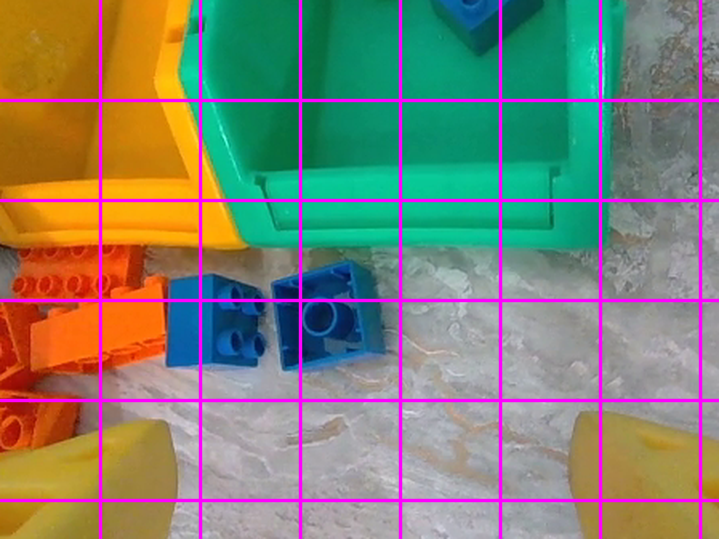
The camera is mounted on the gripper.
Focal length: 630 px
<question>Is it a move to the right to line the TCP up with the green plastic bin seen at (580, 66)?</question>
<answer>yes</answer>
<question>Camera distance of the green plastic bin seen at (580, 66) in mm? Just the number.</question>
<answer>151</answer>
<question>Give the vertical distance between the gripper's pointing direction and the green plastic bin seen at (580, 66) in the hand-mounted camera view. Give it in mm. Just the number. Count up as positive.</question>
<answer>39</answer>
